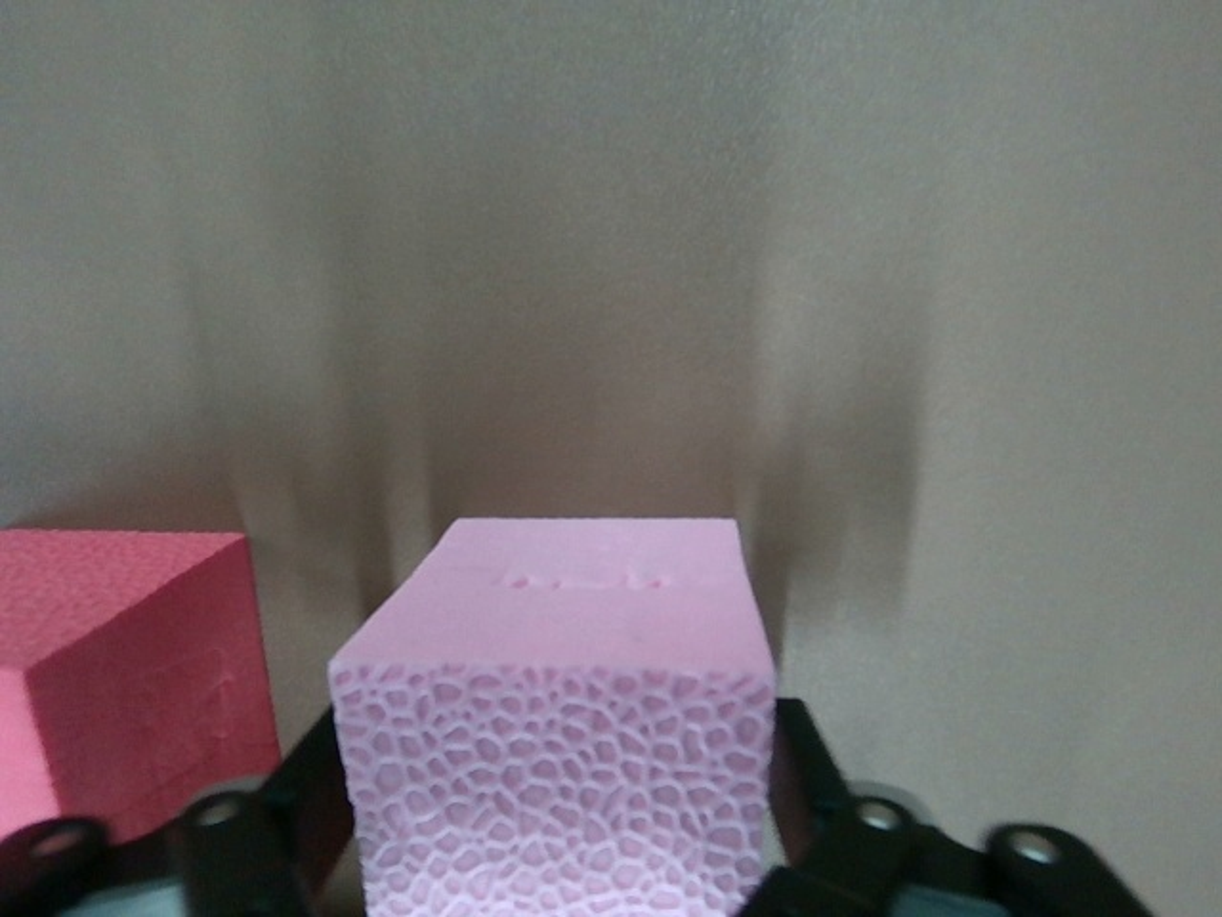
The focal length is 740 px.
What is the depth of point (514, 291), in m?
0.15
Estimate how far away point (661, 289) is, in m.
0.14
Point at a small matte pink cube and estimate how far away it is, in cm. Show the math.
Position in the image: (554, 705)
Endpoints: (337, 718), (772, 718)
Size in pixels = 772 - 337 = 435 px
Physical size ≈ 6.3 cm
Depth = focal length × physical size / size in pixels = 740 × 6.3 / 435 = 10.7 cm
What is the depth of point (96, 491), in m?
0.16
